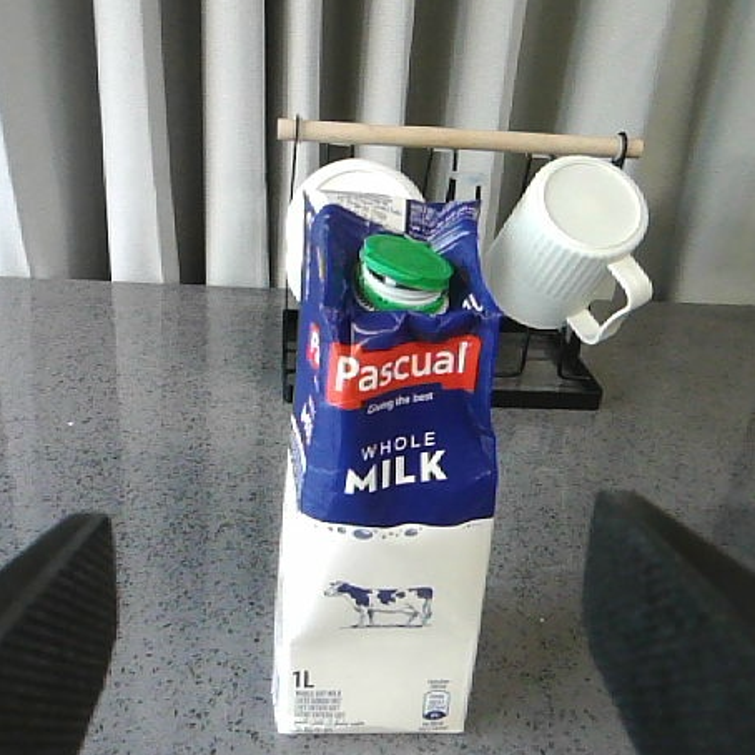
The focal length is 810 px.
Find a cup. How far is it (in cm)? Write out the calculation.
Pixel: (574, 228)
Opposite edges: (534, 326), (630, 178)
Size in the image = sqrt((630 - 534)^2 + (326 - 178)^2) = 176 px
Real size ≈ 11.5 cm
Distance = focal length * real size / size in the image = 810 * 11.5 / 176 = 52.9 cm
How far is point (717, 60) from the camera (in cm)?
71.8
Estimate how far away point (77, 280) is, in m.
0.723
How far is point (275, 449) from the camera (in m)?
0.503
